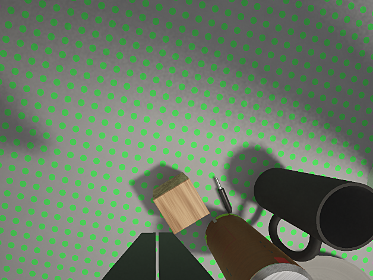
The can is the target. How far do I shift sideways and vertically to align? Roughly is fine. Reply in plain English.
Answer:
Just 9cm right and 5cm down.
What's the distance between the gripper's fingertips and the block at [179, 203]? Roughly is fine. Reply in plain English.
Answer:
I estimate 12cm.
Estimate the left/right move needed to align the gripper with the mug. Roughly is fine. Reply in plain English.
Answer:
15cm right, more or less.
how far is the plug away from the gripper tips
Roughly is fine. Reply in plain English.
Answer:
About 19cm.
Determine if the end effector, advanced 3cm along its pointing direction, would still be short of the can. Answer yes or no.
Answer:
yes
